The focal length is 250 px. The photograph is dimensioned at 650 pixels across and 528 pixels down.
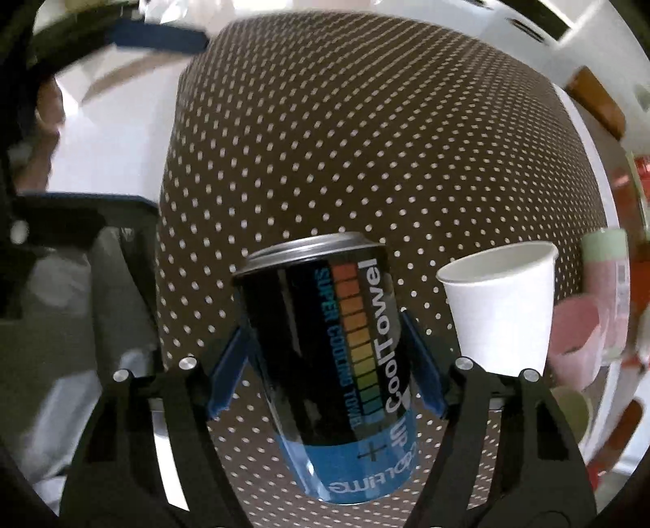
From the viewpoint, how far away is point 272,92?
155 millimetres

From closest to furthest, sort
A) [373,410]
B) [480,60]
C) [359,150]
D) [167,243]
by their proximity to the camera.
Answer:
1. [373,410]
2. [167,243]
3. [359,150]
4. [480,60]

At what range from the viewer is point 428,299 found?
0.453 feet

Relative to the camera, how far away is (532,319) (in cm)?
7.6

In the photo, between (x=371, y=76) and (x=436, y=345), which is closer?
(x=436, y=345)

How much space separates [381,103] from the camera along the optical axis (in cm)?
16.0

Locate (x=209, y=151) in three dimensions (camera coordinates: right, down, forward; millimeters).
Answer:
(-76, -64, 141)

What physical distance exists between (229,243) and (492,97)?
275mm

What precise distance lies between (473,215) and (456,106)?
101mm

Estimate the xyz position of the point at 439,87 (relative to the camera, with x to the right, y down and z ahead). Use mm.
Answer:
(100, -145, 172)

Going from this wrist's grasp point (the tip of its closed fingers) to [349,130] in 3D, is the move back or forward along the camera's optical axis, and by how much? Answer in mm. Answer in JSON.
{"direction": "forward", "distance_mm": 23}

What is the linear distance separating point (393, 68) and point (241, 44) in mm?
139

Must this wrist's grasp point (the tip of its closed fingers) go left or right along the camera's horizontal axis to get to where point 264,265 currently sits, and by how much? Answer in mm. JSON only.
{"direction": "left", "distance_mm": 21}

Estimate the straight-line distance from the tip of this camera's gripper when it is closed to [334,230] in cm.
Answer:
4.9

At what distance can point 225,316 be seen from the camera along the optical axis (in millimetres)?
126

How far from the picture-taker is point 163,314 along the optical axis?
12.2 cm

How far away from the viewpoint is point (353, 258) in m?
0.079

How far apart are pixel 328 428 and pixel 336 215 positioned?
10.8 centimetres

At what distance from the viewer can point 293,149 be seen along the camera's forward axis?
14.6 centimetres

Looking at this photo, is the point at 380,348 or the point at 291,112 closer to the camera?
the point at 380,348

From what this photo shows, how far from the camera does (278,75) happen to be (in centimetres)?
15.7

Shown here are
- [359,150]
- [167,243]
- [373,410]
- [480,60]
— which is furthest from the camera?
[480,60]

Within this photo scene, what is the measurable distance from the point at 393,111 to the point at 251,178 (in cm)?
11.2

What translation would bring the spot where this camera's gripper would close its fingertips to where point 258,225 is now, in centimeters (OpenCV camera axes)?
(-3.9, -5.0, 0.7)

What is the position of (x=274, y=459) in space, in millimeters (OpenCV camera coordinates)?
(-33, 129, 112)

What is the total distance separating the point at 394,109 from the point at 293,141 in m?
0.081

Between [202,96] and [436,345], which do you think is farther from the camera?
[202,96]
